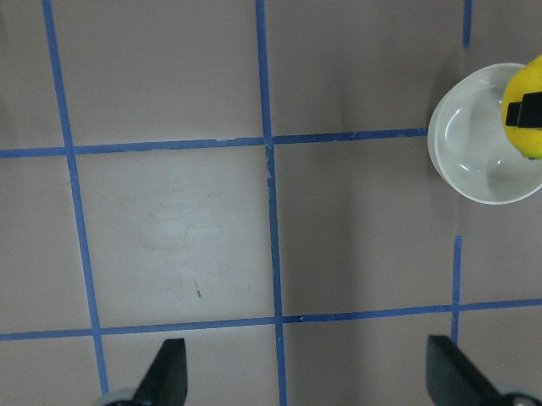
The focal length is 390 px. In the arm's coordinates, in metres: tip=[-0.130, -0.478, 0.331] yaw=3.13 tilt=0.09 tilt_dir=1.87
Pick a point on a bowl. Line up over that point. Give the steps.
Bowl: pixel (472, 156)
Going straight down, the gripper lands at: (275, 198)
Offset right in the image ~ 0.246 m
Offset up in the image ~ 0.050 m
Image right, in the arm's axes = (cos(yaw), sin(yaw)) = (cos(3.13), sin(3.13)) = (-1.000, 0.012)
Image up, in the arm's axes = (-sin(yaw), cos(yaw)) = (-0.012, -1.000)
Move = offset right * image right + offset up * image up = 0.246 * (-1.000, 0.012) + 0.050 * (-0.012, -1.000) = (-0.247, -0.047) m
Goal = tip + move = (-0.130, -0.478) + (-0.247, -0.047) = (-0.377, -0.525) m
Distance to move = sqrt((-0.247)**2 + (-0.047)**2) = 0.251 m
Lined up before moving (within 0.02 m)? 0.251 >= 0.02, so no
